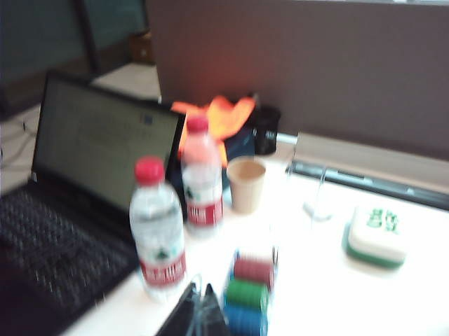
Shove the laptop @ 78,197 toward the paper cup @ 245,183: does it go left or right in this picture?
Right.
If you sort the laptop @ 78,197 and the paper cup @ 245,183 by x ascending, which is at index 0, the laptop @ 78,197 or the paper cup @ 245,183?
The laptop.
